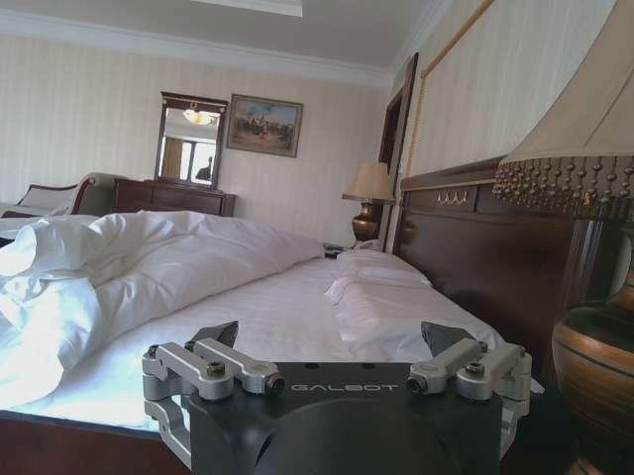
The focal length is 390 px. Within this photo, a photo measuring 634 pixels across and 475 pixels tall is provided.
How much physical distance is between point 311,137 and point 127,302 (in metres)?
3.69

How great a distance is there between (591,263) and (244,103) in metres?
4.08

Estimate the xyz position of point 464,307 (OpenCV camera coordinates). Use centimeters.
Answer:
(57.8, 25.6, 147.9)

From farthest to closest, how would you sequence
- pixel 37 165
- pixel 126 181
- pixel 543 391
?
1. pixel 37 165
2. pixel 126 181
3. pixel 543 391

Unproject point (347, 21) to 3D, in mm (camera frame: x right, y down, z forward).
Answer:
(294, -1885, 3306)

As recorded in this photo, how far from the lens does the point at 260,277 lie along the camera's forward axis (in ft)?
5.61

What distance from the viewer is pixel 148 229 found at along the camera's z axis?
49.34 inches

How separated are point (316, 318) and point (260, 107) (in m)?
3.57

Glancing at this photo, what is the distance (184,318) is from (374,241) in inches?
79.95

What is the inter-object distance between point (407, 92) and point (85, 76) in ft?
11.62

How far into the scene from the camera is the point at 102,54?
4.26 metres

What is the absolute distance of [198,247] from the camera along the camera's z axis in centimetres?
138.2

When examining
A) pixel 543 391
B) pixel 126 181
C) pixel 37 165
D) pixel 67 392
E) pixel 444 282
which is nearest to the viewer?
pixel 543 391

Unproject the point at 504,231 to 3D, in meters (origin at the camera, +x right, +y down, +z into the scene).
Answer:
(0.615, -0.030, 1.238)

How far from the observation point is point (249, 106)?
431.8 centimetres

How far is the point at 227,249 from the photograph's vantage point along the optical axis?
4.882 feet

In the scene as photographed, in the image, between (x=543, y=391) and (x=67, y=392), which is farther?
(x=67, y=392)

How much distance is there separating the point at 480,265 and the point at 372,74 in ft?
11.46

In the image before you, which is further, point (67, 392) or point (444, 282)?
point (444, 282)

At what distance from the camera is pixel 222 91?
4309 millimetres

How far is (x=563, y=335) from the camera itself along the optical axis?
19.14 inches

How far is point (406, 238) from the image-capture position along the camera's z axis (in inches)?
97.53

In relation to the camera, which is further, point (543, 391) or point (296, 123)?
point (296, 123)
